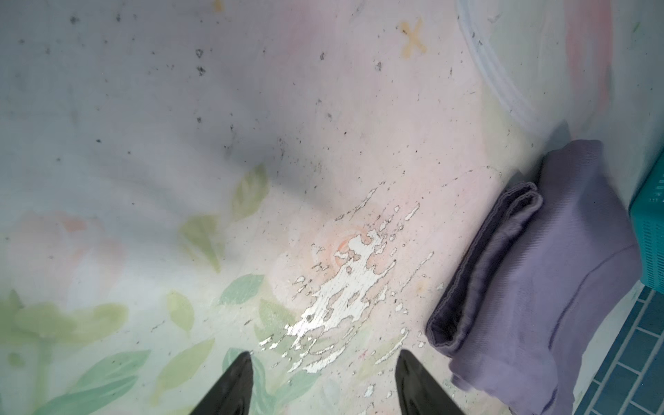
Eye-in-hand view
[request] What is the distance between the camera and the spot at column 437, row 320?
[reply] 22.2 cm
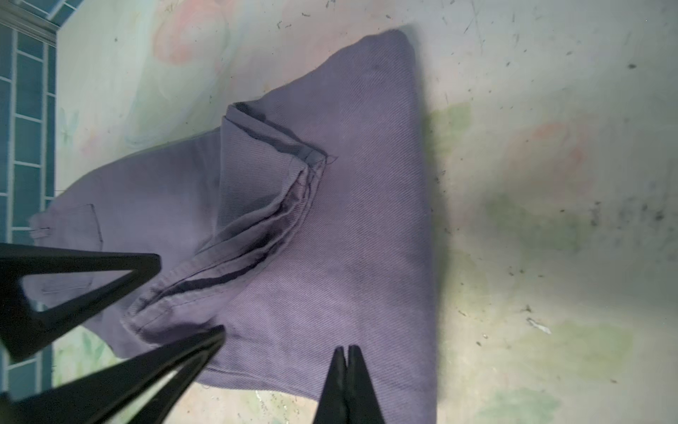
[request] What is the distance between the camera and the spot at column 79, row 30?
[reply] 43.9 cm
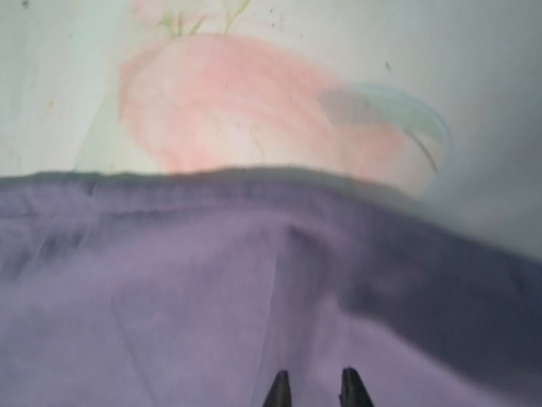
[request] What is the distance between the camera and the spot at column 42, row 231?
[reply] 22.9 cm
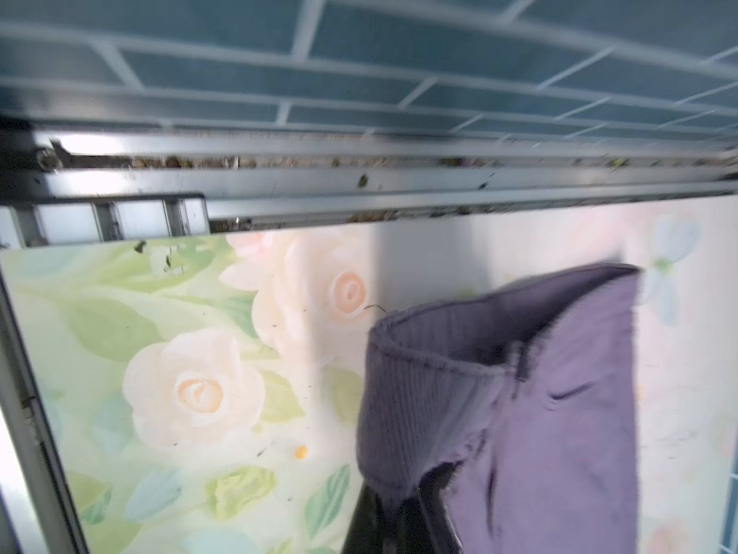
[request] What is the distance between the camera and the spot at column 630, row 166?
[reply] 32.5 cm
